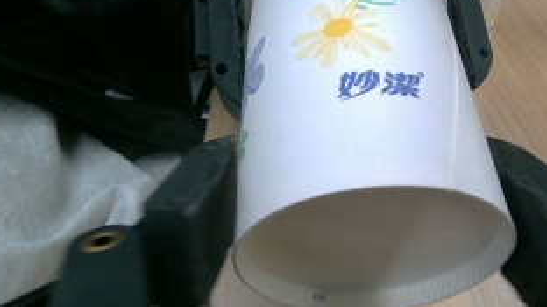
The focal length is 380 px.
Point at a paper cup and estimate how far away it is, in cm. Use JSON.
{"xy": [363, 134], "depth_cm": 6.2}
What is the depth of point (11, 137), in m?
0.23
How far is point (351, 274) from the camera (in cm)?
8.1
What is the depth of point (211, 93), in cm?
38.0
